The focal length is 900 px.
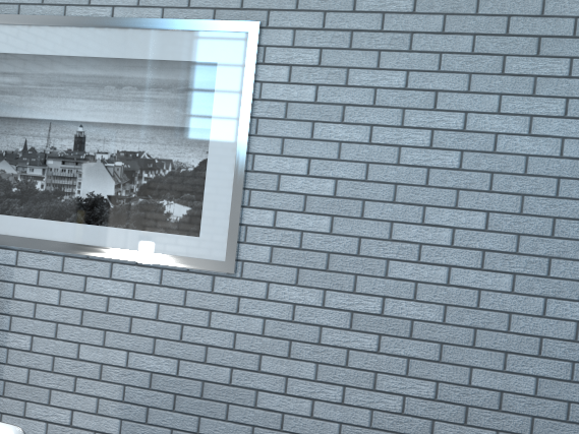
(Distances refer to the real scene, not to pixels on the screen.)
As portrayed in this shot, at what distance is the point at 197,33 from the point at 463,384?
1748mm

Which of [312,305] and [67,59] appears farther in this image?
[67,59]

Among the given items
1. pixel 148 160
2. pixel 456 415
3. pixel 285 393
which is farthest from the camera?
pixel 148 160

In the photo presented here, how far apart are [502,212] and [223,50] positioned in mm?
1289

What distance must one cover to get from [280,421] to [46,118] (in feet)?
5.39

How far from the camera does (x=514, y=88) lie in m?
3.28

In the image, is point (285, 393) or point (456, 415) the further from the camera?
point (285, 393)

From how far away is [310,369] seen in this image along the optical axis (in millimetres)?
3496

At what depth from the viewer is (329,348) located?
3.47 meters

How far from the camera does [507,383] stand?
3246 millimetres

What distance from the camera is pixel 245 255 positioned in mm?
3605

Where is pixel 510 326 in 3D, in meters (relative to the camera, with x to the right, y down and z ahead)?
(0.80, 0.40, 3.25)

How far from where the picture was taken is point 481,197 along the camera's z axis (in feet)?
10.8

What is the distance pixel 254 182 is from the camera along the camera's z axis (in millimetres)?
3606

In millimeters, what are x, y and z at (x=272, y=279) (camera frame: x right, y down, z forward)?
(-68, 246, 3563)

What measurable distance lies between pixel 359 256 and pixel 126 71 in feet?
4.16

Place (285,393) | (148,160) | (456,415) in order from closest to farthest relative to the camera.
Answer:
1. (456,415)
2. (285,393)
3. (148,160)

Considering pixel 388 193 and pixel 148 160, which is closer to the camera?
pixel 388 193

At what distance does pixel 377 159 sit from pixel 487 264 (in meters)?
0.58

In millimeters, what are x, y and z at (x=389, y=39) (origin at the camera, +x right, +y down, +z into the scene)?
(380, -677, 3445)

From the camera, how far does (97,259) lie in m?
3.83

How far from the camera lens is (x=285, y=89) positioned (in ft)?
11.7

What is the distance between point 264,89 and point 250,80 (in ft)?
0.21
